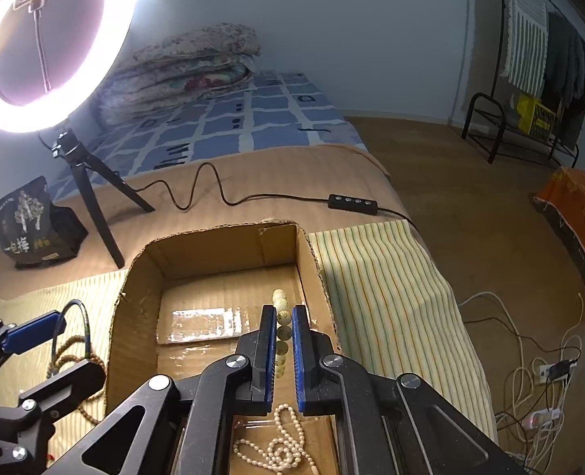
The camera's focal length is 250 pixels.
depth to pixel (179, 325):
22.3cm.
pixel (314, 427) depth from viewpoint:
15.8cm.
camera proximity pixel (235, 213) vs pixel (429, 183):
Pixel (235, 213).
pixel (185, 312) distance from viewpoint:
23.3cm.
